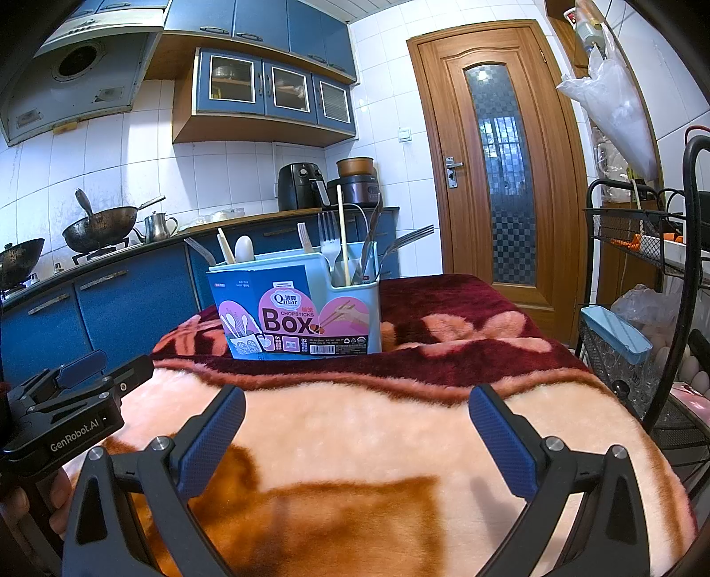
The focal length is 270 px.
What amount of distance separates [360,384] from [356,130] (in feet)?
5.910

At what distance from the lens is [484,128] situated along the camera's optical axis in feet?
3.605

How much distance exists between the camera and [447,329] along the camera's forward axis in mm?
327

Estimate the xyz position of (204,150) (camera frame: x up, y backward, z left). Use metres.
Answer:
(0.812, -1.072, 0.782)

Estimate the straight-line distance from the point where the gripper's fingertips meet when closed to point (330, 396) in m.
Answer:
0.097

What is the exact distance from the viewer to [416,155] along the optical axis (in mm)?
1389

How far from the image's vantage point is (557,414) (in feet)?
0.473

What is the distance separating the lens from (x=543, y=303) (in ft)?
4.017

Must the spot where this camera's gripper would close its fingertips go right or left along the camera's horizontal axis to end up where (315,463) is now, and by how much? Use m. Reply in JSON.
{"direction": "left", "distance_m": 0.027}

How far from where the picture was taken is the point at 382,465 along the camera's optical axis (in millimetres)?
144

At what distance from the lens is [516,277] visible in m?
1.297

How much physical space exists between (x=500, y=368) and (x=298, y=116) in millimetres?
1478

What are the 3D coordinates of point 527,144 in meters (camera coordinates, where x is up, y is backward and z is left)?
(0.833, -0.999, -0.876)

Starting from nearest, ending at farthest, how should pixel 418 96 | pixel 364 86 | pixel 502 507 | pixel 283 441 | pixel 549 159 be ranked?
pixel 502 507 < pixel 283 441 < pixel 549 159 < pixel 418 96 < pixel 364 86

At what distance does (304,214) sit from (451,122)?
1002 millimetres

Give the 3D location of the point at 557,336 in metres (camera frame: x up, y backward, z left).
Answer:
(-0.156, -1.208, -1.123)

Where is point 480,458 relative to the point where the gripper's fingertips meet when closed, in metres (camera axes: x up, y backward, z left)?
(-0.053, -0.003, -0.074)

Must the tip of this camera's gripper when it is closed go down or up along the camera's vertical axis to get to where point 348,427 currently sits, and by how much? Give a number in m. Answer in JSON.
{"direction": "down", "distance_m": 0.048}

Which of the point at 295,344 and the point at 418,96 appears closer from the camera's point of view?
the point at 295,344

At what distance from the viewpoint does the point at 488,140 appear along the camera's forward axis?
1.120m

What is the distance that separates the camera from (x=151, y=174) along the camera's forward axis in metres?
0.885

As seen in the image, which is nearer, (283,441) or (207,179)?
(283,441)

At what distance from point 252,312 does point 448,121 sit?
152.7cm

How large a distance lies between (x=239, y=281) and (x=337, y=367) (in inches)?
5.17

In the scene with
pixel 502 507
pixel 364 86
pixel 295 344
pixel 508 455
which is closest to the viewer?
pixel 508 455

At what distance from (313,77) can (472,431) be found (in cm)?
179.6
